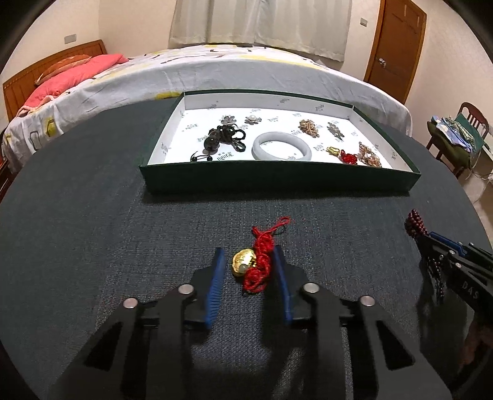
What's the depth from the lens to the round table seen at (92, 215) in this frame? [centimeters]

Its depth is about 13.8 cm.

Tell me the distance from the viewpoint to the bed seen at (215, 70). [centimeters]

About 39.3 cm.

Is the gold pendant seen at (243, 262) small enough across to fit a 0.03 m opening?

yes

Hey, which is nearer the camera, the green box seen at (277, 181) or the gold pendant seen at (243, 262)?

The gold pendant is nearer.

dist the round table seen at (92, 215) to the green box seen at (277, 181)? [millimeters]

They're about 181 mm apart.

